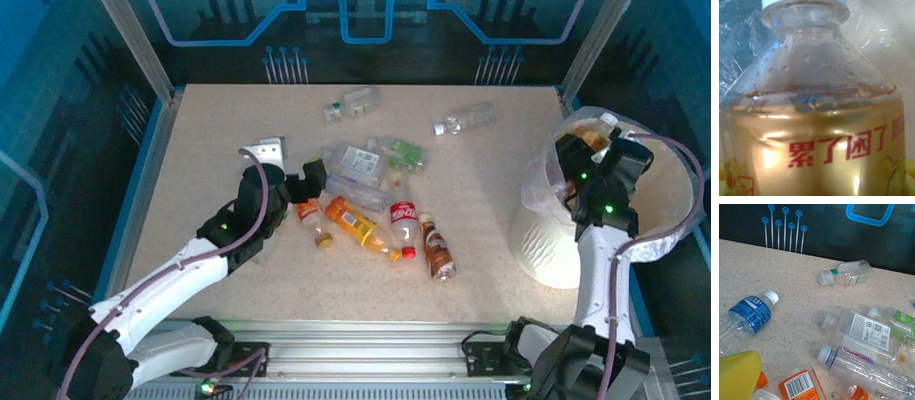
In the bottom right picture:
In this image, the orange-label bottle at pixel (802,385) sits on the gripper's left.
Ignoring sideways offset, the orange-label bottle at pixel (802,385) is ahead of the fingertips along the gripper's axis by 3 in.
